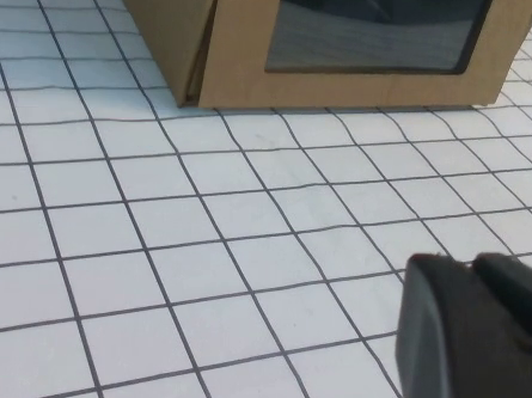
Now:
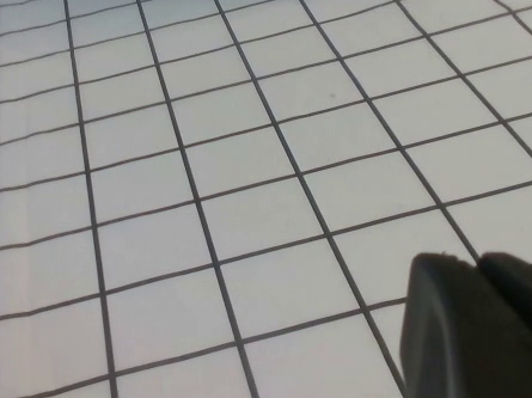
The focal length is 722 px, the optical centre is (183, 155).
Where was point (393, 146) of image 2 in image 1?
[54, 256]
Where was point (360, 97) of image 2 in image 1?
[38, 204]
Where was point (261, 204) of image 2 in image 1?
out of view
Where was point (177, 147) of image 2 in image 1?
out of view
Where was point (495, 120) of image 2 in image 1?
[141, 247]
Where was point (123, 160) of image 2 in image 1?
out of view
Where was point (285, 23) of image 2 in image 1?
out of view
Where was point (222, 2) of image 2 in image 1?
out of view
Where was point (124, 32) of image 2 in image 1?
out of view
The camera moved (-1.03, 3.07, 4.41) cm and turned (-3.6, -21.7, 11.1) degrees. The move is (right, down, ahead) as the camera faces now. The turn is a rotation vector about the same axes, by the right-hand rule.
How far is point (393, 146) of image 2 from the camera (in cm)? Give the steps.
Same point in image 1: (54, 256)
Lens distortion: small
With the camera's turn undone = (54, 256) rotated by (3.6, 21.7, -11.1) degrees = (347, 207)
Shift in y = 207 - 146 = 61 px
Pixels from centre = 207 - 155 = 52 px
Depth = (focal length * move down - pixels from centre * move ahead) / shift = (722 * 3.07 - 52 * 4.41) / 61 = (2216.54 - 229.32) / 61 = 1987.22 / 61 = 32.6 cm
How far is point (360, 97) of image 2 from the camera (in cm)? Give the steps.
Same point in image 1: (38, 204)
Lens distortion: small
With the camera's turn undone = (38, 204) rotated by (3.6, 21.7, -11.1) degrees = (321, 158)
Shift in y = 158 - 97 = 61 px
Pixels from centre = 158 - 155 = 3 px
Depth = (focal length * move down - pixels from centre * move ahead) / shift = (722 * 3.07 - 3 * 4.41) / 61 = (2216.54 - 13.23) / 61 = 2203.31 / 61 = 36.1 cm
